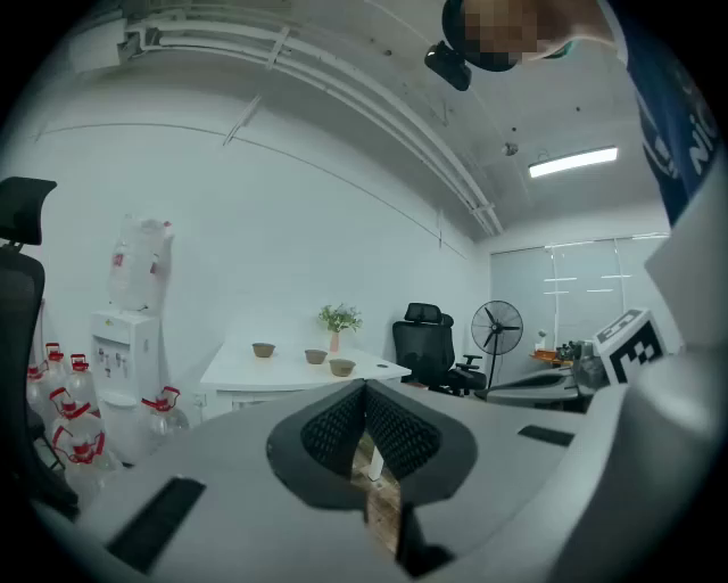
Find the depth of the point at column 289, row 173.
1.103 m.
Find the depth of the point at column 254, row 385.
0.446 m.
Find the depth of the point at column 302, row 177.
1.161 m.
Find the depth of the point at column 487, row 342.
2.116 m.
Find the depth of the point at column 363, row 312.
1.422 m.
